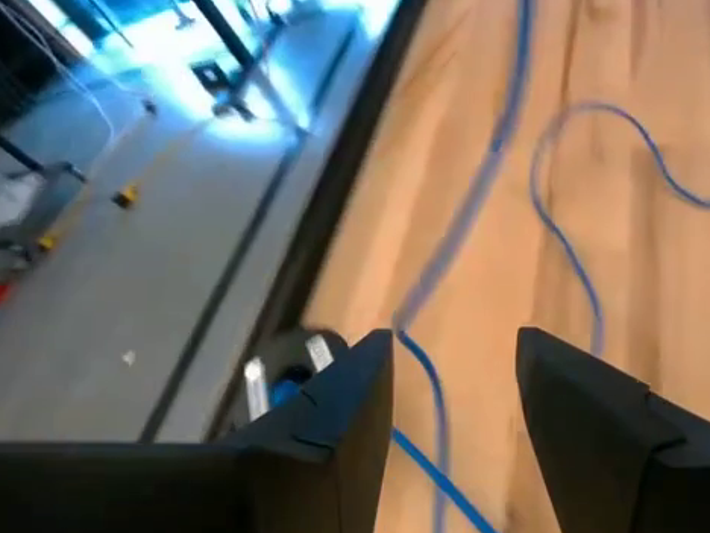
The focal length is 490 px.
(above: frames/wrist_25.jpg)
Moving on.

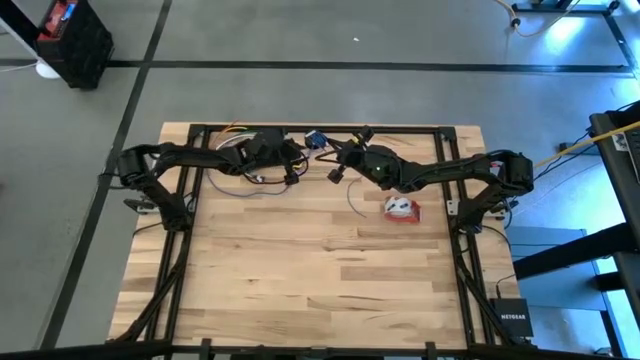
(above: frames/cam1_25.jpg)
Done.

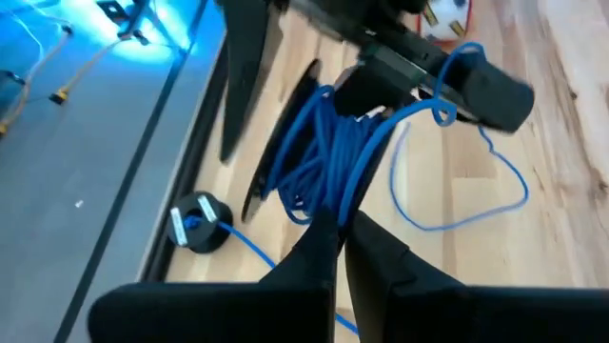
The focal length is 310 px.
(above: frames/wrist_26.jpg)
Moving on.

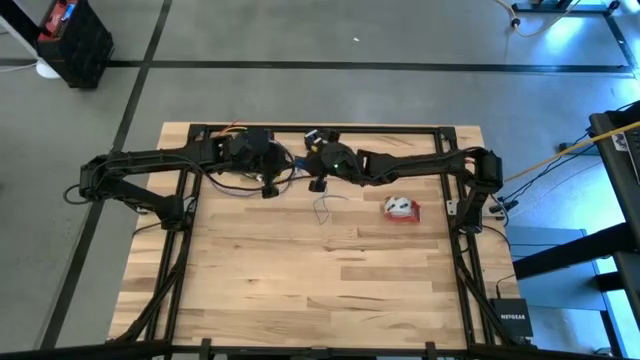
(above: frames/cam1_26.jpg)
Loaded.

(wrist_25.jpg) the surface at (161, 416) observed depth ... 1.53 m
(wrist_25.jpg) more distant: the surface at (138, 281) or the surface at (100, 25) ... the surface at (100, 25)
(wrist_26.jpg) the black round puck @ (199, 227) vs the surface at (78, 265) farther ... the surface at (78, 265)
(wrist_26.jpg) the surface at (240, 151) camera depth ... 0.43 m
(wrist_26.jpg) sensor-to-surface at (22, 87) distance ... 2.52 m
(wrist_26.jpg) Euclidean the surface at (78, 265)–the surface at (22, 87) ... 1.99 m
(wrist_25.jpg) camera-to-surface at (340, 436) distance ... 0.06 m
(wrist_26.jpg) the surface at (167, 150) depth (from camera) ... 1.69 m
